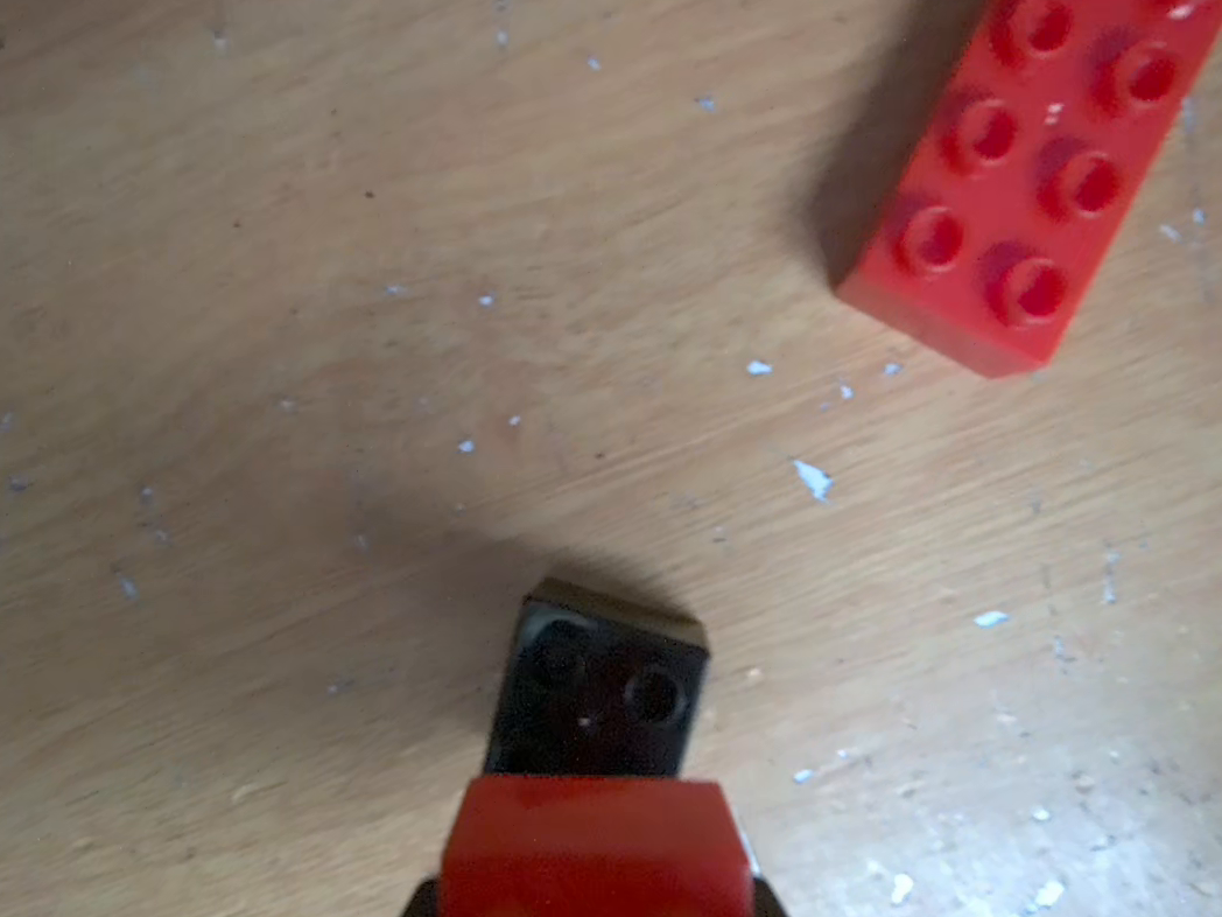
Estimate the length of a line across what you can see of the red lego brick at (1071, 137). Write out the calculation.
Actual size ≈ 3.1 cm
Edge pixels: (953, 76), (1143, 175)
Size in the image = sqrt((1143 - 953)^2 + (175 - 76)^2) = 214 px
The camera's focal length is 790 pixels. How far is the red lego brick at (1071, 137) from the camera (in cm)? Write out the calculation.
Distance from the camera = focal length * actual size / size in the image = 790 * 3.1 / 214 = 11.4 cm
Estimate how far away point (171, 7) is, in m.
0.149
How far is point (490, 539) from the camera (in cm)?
14.7
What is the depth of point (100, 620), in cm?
15.4
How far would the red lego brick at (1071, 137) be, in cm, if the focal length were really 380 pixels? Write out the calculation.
Distance from the camera = focal length * actual size / size in the image = 380 * 3.1 / 214 = 5.5 cm
